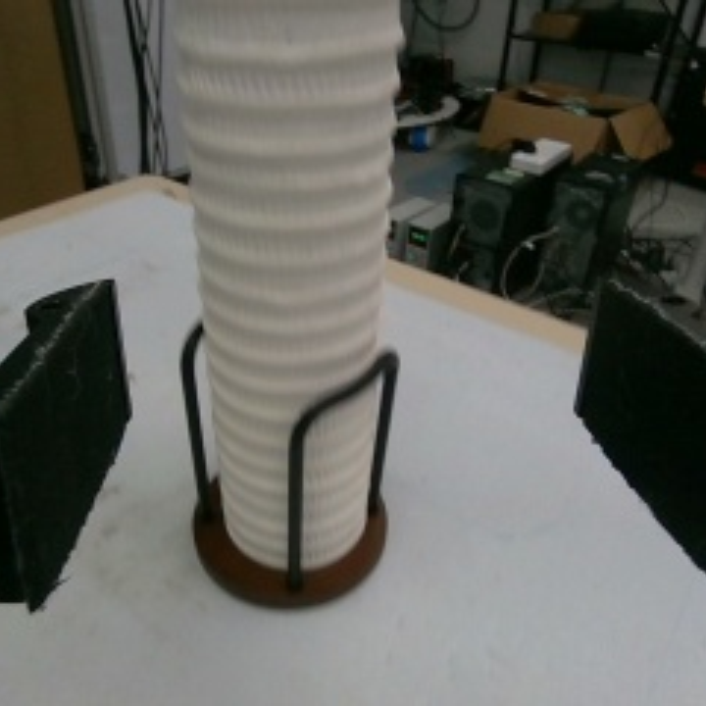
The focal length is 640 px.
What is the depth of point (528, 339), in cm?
51.8
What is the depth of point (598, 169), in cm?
178.0
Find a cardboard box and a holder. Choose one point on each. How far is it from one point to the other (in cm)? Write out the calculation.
Cardboard box: at (604, 125), depth ≈ 231.2 cm
Holder: at (269, 586), depth ≈ 31.6 cm
Difference across the image ≈ 145.8 cm
Depth difference = 231.2 - 31.6 = 199.6 cm
Straight-line distance = √(difference across the image² + depth difference²) = √(145.8² + 199.6²) = 247.2 cm
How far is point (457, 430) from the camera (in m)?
0.427
